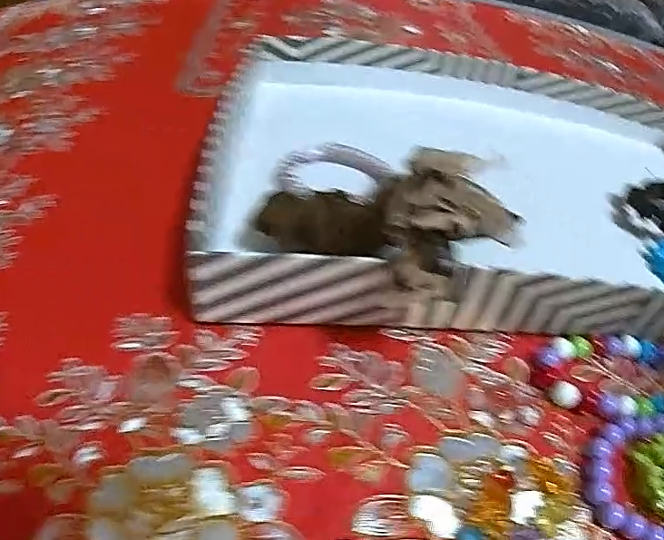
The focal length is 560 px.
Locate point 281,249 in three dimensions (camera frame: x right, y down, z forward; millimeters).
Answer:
(-21, -9, 233)

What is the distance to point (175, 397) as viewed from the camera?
0.192 metres

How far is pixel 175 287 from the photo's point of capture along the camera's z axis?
0.233 metres

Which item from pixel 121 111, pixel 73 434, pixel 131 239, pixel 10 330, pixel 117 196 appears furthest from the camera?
pixel 121 111

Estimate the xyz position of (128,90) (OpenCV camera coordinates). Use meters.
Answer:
(-0.150, -0.136, 0.375)

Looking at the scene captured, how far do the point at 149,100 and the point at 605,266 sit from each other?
0.307 m

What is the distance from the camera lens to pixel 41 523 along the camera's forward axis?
15.3 centimetres

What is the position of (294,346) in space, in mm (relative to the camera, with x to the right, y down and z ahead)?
(-14, 29, 213)

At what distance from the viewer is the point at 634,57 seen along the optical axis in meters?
0.602

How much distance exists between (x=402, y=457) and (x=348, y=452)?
0.018 meters

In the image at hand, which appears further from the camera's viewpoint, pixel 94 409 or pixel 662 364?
pixel 662 364

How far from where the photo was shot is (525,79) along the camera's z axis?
37.4 cm

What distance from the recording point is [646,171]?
0.357 meters

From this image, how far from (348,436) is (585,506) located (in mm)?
89

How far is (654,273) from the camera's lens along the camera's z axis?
0.879ft

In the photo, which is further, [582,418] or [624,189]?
[624,189]

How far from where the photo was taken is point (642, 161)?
0.370 metres

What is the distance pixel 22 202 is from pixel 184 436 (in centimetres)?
18.3

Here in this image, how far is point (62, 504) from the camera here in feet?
0.522

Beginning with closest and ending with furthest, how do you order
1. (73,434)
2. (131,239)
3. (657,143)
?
(73,434) → (131,239) → (657,143)

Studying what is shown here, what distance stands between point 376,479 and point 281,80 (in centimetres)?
28.4

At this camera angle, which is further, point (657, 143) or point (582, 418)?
point (657, 143)

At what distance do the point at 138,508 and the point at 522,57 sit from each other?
50.3cm
